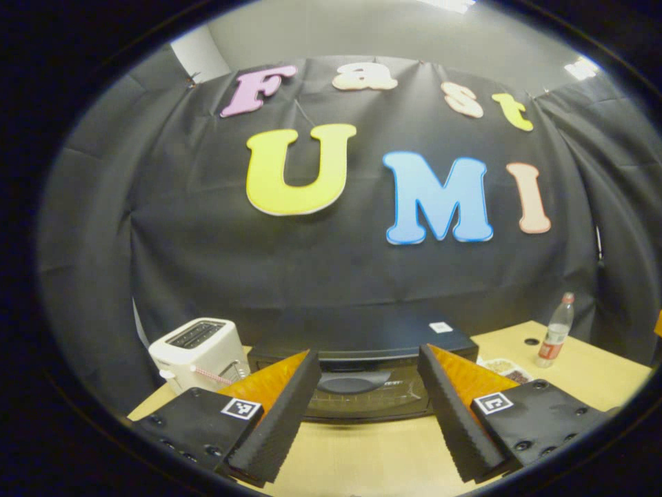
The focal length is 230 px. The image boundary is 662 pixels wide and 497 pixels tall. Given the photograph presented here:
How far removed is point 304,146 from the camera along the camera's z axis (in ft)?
2.09

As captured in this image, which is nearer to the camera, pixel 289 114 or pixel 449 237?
pixel 449 237

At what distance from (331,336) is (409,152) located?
629 mm

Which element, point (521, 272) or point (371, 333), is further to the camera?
point (521, 272)

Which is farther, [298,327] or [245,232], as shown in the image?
[245,232]

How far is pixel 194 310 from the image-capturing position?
623 mm

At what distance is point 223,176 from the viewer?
2.066 feet

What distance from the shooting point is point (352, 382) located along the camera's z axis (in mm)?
241

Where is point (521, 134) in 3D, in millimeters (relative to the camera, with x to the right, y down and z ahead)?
(861, -627, 601)

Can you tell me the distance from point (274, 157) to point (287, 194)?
162 millimetres

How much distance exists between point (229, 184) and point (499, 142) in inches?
40.36

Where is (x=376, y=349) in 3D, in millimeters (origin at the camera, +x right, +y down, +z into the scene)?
(60, 164, 279)

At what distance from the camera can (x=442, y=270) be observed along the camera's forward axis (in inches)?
22.71

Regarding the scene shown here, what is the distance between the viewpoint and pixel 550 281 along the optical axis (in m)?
0.54

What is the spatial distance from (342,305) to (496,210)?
611 millimetres

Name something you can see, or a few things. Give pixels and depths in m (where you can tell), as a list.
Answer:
- counter [368, 455]
- white toaster [199, 353]: 0.304 m
- oven [361, 373]: 0.253 m

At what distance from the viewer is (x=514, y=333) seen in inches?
19.25

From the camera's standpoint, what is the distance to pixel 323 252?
59.7 centimetres
